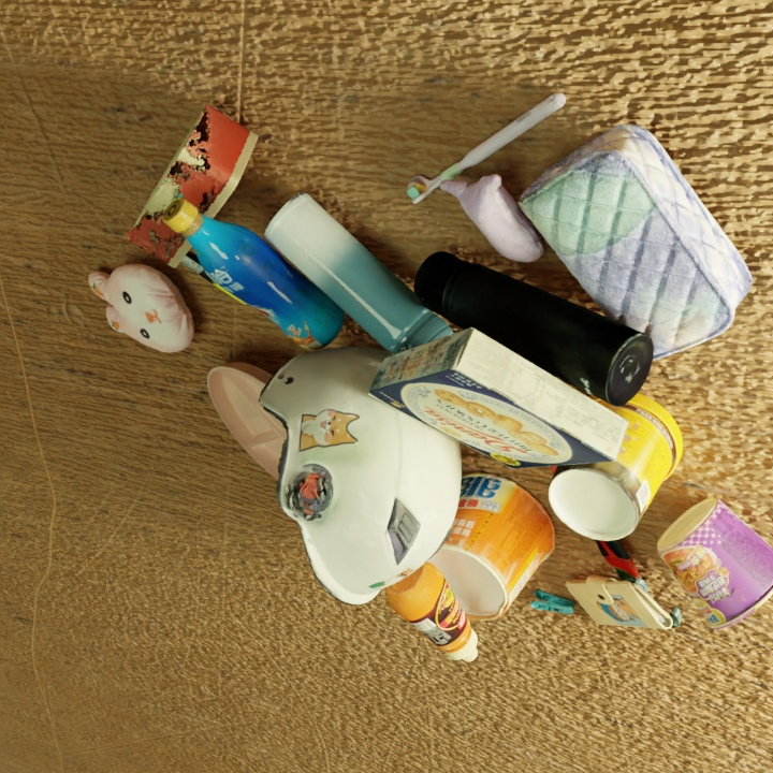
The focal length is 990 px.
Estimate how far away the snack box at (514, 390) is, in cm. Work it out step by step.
Opposite edges: (404, 350), (612, 460)
Physical size parallel to the image plane ≈ 21.9 cm
Size in the image = √((612 − 404)² + (460 − 350)²) = 235 px
Depth = focal length × physical size ÷ size in the image = 990 × 21.9 ÷ 235 = 92.3 cm
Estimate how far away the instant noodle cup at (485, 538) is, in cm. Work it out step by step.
Opposite edges: (534, 497), (455, 597)
Physical size parallel to the image plane ≈ 14.9 cm
Size in the image = √((534 − 455)² + (597 − 497)²) = 127 px
Depth = focal length × physical size ÷ size in the image = 990 × 14.9 ÷ 127 = 116.1 cm
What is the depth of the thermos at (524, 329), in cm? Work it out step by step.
Opposite edges: (414, 276), (646, 379)
Physical size parallel to the image plane ≈ 23.6 cm
Size in the image = √((646 − 414)² + (379 − 276)²) = 254 px
Depth = focal length × physical size ÷ size in the image = 990 × 23.6 ÷ 254 = 92.0 cm
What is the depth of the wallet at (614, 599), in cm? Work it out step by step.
Opposite edges: (566, 583), (676, 623)
Physical size parallel to the image plane ≈ 13.8 cm
Size in the image = √((676 − 566)² + (623 − 583)²) = 117 px
Depth = focal length × physical size ÷ size in the image = 990 × 13.8 ÷ 117 = 116.8 cm
